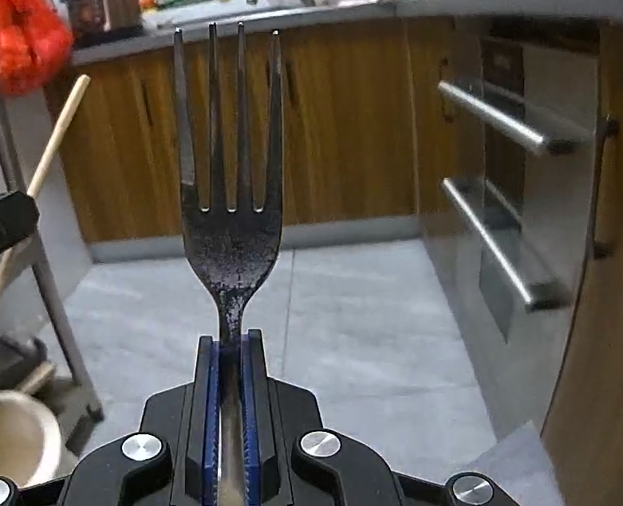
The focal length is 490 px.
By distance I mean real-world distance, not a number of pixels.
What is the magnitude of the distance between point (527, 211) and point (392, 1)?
0.908 m

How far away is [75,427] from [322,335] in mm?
657

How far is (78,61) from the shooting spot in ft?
4.512

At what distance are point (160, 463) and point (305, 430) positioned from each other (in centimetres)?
2.9

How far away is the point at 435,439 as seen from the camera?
0.926 m

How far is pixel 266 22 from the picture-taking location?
1347 millimetres

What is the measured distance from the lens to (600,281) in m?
0.475

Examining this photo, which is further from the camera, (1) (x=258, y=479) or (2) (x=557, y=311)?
(2) (x=557, y=311)

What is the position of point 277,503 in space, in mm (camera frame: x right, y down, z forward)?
(-4, 41, 72)

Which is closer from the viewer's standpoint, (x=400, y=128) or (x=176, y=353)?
(x=176, y=353)

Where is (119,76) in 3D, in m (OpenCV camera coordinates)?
(-0.604, -0.570, 1.414)

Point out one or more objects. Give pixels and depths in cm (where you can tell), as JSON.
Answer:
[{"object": "dark fork", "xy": [231, 241], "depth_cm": 12.0}, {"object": "chopstick", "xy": [52, 149]}]

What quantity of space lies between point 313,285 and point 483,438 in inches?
29.22

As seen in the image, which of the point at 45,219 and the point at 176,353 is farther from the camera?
the point at 45,219

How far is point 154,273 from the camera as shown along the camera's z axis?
1.633m

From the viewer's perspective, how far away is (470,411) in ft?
3.206

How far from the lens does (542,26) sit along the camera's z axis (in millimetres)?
554

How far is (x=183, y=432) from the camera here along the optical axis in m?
0.085
